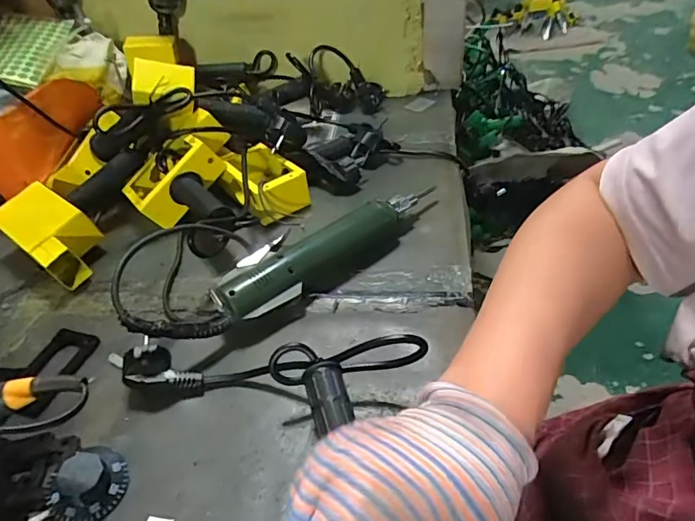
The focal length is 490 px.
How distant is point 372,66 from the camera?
0.824 meters

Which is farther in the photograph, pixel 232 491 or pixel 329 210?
pixel 329 210

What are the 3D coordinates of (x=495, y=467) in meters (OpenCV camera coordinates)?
(0.059, 0.082, 0.195)

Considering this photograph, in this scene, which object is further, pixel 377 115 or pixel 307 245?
pixel 377 115

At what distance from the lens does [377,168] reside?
592 mm

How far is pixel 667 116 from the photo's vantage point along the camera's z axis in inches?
86.82

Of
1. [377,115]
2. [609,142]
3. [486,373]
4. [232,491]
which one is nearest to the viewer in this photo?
[486,373]

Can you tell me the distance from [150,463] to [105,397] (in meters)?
0.076

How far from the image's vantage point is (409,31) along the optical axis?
0.675 meters

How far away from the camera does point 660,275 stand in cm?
28.6

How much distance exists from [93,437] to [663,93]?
274.1 cm

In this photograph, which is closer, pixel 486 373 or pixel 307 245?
pixel 486 373

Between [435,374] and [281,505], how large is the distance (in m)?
0.143

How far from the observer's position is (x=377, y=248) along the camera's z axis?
0.477m

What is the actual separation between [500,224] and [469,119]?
342mm

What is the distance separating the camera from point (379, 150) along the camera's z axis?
60.9cm

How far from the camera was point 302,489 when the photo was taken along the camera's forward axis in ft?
0.656

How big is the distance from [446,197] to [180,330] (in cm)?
31.2

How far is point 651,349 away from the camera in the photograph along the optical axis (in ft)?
3.951

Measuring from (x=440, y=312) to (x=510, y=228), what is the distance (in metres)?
1.260

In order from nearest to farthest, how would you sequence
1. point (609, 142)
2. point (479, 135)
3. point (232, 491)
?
1. point (232, 491)
2. point (479, 135)
3. point (609, 142)

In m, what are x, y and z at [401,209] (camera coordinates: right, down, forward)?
(0.055, -0.051, 0.493)

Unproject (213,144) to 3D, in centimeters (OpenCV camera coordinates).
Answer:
(-15.4, -13.4, 56.7)
